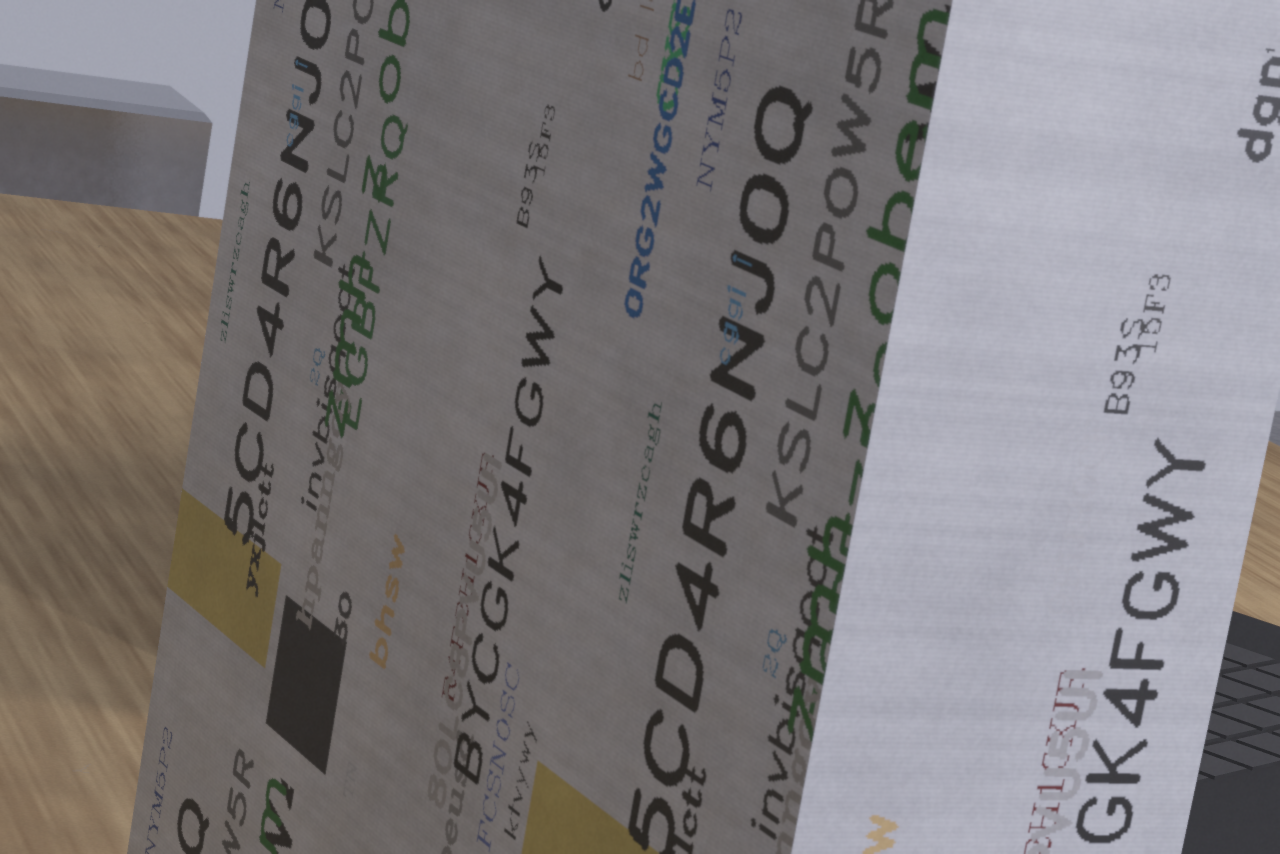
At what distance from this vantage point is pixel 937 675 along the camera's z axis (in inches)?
16.66

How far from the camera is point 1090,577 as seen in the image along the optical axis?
43.0 centimetres

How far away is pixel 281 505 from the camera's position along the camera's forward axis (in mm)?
554

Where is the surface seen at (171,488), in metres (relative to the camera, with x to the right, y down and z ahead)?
(-0.138, 0.018, 1.074)

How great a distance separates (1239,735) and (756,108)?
0.554 metres

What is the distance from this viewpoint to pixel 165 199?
1.770m

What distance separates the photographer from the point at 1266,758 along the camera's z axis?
93.7cm

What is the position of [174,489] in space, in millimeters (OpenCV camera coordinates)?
(-137, 18, 1073)

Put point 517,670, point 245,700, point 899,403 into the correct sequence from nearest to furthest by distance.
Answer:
point 899,403 < point 517,670 < point 245,700

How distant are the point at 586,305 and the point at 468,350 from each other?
34 millimetres

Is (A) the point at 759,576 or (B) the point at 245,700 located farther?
(B) the point at 245,700

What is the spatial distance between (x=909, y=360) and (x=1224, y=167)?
0.046m

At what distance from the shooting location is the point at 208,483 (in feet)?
1.902

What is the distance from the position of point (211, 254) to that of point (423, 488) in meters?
0.979

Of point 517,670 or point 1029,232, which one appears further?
point 517,670

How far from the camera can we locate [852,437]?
41.4cm

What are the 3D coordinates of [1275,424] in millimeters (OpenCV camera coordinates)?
(940, -4, 5383)

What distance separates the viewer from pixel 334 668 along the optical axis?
21.01 inches

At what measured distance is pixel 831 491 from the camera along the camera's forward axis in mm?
417

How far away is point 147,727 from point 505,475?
5.19 inches

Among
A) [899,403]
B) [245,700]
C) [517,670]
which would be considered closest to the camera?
[899,403]
